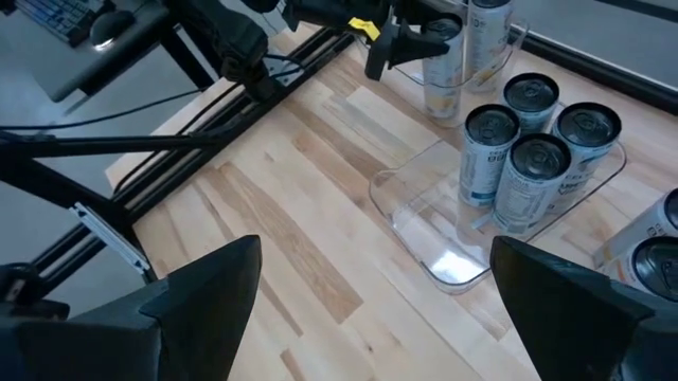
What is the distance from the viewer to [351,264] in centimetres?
50.0

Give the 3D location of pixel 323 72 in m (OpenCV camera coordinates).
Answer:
(-0.044, -0.250, 0.707)

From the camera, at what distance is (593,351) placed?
6.7 cm

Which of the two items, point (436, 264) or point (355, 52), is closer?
point (436, 264)

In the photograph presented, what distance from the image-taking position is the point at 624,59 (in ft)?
4.889

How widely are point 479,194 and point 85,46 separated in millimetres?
1033

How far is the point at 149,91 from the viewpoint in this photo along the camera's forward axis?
2109 mm

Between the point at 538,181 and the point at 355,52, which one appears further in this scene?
the point at 355,52

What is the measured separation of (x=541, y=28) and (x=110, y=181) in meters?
1.955

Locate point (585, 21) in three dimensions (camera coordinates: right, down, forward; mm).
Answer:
(1172, -838, 1653)

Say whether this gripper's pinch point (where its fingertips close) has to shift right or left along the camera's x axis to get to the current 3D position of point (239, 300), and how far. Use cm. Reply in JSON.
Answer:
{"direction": "left", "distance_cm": 3.8}

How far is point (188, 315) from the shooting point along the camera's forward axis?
0.216ft

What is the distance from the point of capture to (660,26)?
1.522 metres

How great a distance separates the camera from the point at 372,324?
1.489 ft

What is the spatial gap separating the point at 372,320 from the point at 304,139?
1.122ft

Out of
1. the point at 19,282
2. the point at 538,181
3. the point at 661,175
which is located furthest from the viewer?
the point at 19,282

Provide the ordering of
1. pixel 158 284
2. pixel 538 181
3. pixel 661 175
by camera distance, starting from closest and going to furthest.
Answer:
pixel 158 284 → pixel 538 181 → pixel 661 175

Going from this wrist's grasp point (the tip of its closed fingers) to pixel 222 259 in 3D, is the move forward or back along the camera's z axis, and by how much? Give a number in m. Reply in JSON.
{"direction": "back", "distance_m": 0.025}

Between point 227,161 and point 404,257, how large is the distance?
389 mm

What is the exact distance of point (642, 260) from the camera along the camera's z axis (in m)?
0.274

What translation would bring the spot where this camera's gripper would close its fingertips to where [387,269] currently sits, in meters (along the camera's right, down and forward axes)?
(0.049, 0.088, 0.374)

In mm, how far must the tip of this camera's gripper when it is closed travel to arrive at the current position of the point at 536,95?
343

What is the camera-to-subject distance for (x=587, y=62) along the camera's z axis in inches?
21.16

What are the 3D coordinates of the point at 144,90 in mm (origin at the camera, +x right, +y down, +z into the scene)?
(-1248, -642, 2120)

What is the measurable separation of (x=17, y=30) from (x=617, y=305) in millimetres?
1507

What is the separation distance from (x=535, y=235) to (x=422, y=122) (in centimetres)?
25.2
